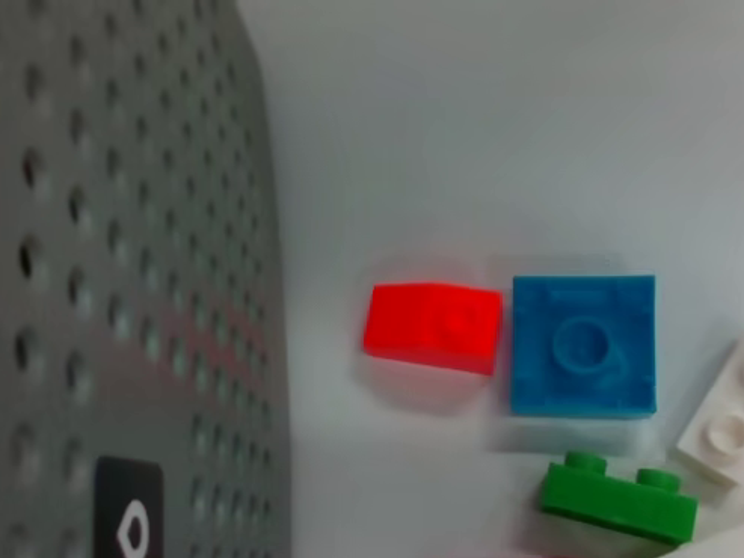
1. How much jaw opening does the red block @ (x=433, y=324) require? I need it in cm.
about 2cm
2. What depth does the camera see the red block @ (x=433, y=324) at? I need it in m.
about 0.21m
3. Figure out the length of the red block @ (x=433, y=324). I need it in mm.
about 33mm
